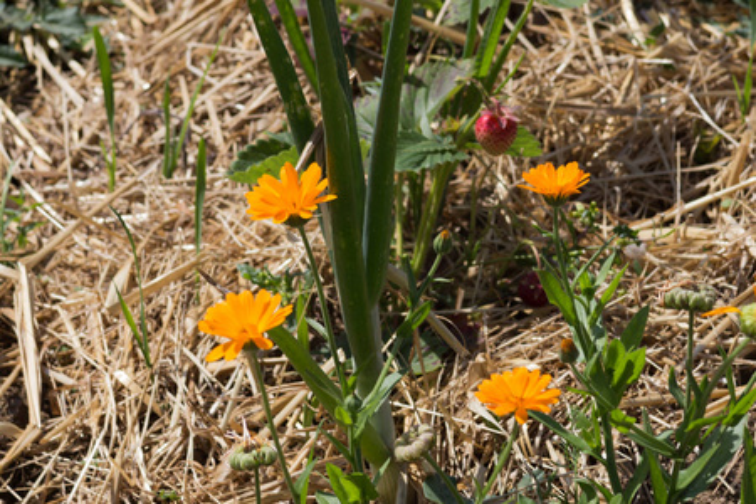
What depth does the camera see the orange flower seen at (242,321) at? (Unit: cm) 53.7 cm
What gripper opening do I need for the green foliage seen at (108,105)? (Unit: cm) 0.7 cm
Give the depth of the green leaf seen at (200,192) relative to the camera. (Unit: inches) 31.3 in
